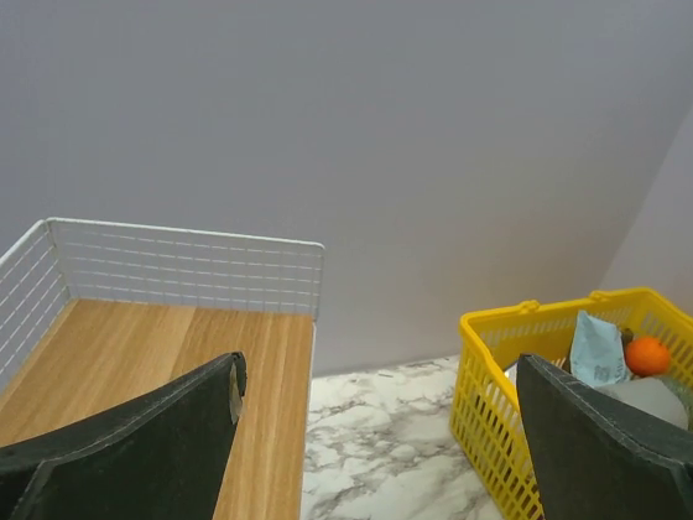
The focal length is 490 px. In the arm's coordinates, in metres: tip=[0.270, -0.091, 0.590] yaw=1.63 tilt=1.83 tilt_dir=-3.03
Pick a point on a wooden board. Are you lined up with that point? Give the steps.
Wooden board: pixel (105, 352)
Spot straight below the gripper: below the image
Gap right in the image ~ -0.175 m
Gap up in the image ~ 0.145 m
Image right, in the arm's axes = (cos(yaw), sin(yaw)) = (cos(1.63), sin(1.63)) = (-0.059, 0.998)
Image up, in the arm's axes = (-sin(yaw), cos(yaw)) = (-0.998, -0.059)
Move = gap right * image right + gap up * image up = -0.175 * (-0.059, 0.998) + 0.145 * (-0.998, -0.059) = (-0.134, -0.183) m
Goal = tip + move = (0.270, -0.091) + (-0.134, -0.183) = (0.136, -0.274) m
Distance to move = sqrt((-0.134)**2 + (-0.183)**2) = 0.227 m
Lined up (within 0.02 m)? 0.227 >= 0.02, so no
